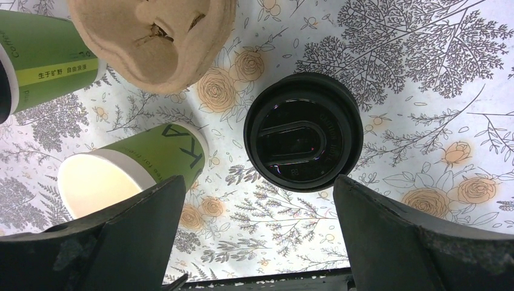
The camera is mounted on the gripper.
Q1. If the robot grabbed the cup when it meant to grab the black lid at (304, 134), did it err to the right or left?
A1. Left.

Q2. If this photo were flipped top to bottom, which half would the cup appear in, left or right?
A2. Left.

